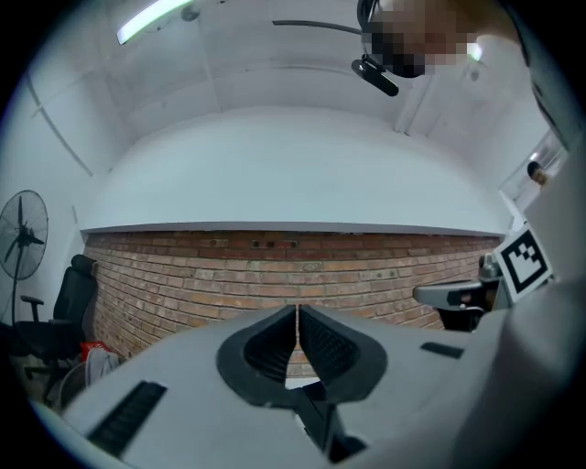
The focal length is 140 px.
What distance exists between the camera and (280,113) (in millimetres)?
1154

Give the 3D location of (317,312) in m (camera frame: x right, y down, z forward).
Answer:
(0.016, 0.056, 0.092)

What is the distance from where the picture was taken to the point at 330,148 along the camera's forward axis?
0.863 metres

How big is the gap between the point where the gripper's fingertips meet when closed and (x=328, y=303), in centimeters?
55.0

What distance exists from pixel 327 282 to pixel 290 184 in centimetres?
52.2

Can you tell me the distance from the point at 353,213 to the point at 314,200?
0.201 m

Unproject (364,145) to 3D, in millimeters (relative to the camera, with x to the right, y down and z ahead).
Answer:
(565, -730, 928)

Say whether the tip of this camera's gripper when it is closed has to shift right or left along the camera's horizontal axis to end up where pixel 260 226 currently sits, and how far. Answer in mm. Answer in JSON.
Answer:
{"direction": "left", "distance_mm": 170}

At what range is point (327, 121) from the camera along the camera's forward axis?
1.090 meters

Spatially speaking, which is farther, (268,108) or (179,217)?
(268,108)

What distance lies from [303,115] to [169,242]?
157.6 cm

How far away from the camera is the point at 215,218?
59.3 cm

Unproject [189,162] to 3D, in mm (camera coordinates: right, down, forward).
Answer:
(-772, -531, 791)

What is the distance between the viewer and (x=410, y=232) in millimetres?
680

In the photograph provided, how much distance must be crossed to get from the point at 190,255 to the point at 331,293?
0.759 m

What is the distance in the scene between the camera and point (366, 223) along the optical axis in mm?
608

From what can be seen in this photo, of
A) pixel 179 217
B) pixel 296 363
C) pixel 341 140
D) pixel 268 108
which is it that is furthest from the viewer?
pixel 268 108

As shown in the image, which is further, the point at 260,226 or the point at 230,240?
the point at 230,240

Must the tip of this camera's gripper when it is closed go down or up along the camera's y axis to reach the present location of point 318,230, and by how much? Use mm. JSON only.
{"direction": "up", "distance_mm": 77}

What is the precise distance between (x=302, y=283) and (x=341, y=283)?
184 mm

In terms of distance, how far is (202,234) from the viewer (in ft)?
2.305

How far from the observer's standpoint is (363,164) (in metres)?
0.809

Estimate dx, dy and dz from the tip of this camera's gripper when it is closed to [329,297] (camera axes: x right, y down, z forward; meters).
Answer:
(0.148, 0.230, 0.478)

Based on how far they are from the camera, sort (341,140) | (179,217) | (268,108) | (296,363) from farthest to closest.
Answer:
(268,108)
(341,140)
(179,217)
(296,363)

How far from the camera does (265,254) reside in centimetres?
66.8

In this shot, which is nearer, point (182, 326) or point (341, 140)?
point (182, 326)

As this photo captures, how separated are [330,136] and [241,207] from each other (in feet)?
2.983
